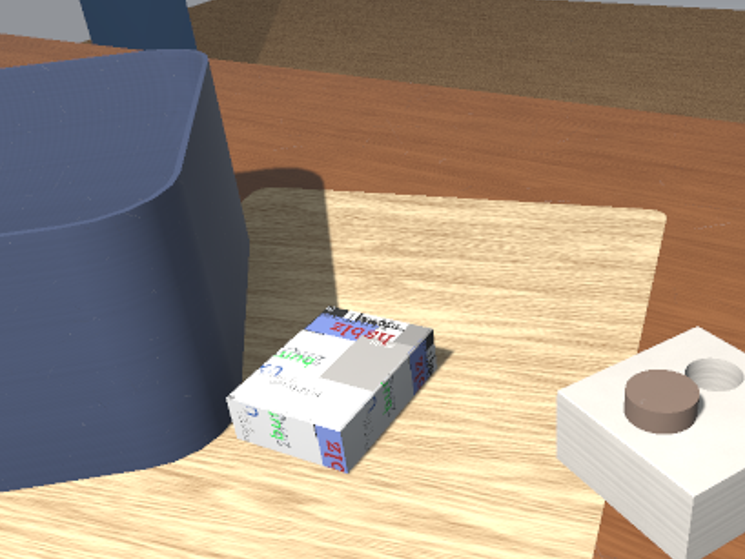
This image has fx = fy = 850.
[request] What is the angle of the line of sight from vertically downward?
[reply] 61°
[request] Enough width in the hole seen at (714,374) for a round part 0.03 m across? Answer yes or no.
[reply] no
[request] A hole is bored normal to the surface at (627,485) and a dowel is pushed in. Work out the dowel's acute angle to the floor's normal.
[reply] 90°
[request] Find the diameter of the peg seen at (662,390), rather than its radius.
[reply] 0.03 m
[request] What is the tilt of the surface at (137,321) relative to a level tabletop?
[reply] 90°
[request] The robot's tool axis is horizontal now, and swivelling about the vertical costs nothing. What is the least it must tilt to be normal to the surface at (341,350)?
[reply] 90°
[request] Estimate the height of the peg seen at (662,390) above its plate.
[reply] 0.01 m
